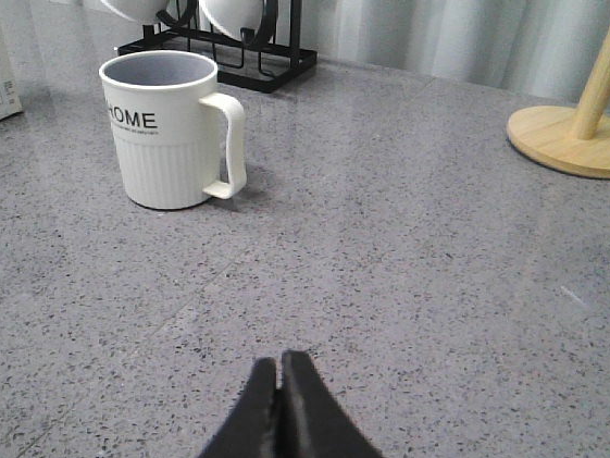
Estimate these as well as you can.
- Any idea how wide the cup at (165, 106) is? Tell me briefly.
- Close to 9 cm.
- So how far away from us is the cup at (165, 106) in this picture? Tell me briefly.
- I'd estimate 34 cm.
